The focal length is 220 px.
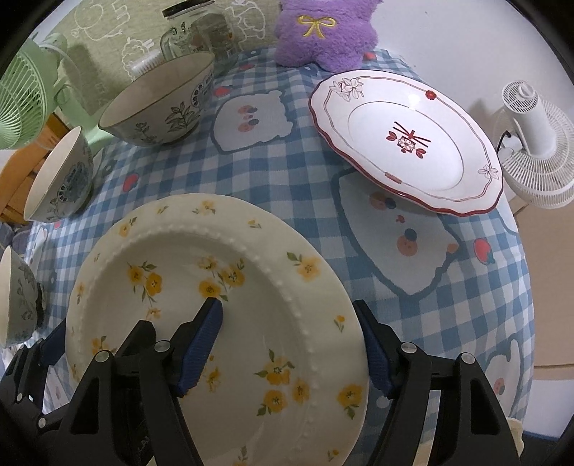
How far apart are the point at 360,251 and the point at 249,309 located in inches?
2.98

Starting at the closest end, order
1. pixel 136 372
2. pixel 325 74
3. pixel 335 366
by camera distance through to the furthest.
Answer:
pixel 136 372 → pixel 335 366 → pixel 325 74

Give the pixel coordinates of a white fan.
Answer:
(534, 143)

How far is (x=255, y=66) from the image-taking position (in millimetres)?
238

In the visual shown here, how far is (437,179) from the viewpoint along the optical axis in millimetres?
142

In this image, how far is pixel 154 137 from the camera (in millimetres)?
149

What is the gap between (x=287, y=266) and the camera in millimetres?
104

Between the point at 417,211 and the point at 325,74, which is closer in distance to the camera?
the point at 417,211

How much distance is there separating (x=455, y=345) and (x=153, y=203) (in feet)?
0.722

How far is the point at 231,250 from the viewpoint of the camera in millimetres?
112

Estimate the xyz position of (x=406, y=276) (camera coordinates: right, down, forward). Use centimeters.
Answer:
(7.7, 1.9, 12.5)

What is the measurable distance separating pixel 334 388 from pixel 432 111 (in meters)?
0.253

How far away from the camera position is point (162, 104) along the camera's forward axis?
0.119 m

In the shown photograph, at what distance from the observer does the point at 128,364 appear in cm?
6.4

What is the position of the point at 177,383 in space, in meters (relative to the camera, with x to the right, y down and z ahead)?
(-0.037, 0.047, 0.058)

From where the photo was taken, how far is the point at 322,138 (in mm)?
169

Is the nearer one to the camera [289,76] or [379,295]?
[379,295]

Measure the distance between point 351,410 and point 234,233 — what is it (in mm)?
102
